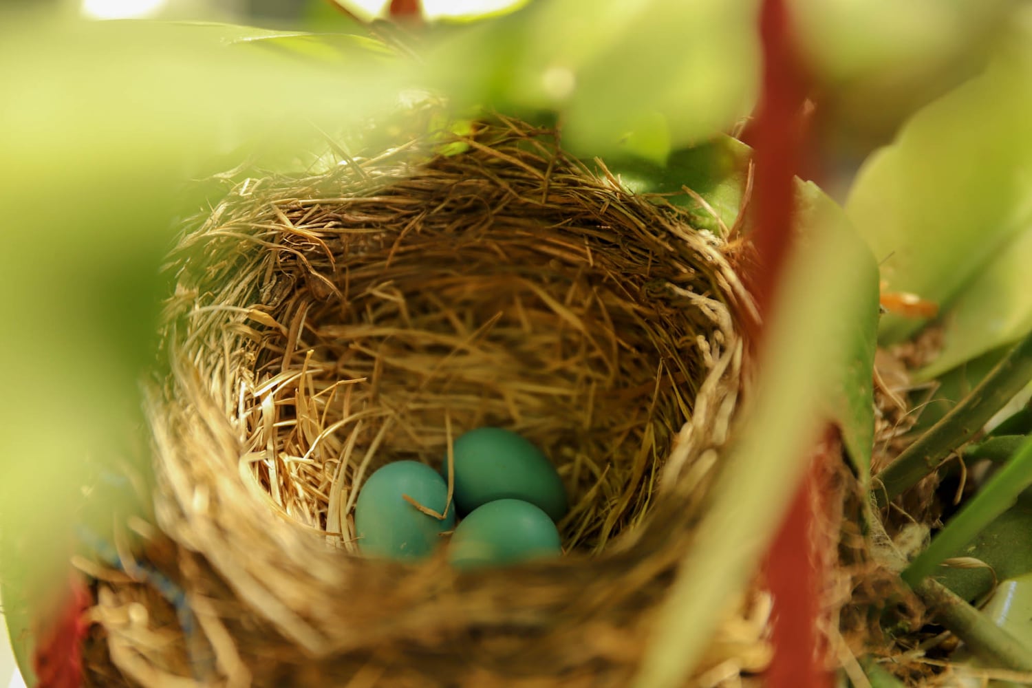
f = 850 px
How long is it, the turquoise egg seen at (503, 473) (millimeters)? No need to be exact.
approximately 28 mm
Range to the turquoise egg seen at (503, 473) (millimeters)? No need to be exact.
approximately 185 mm
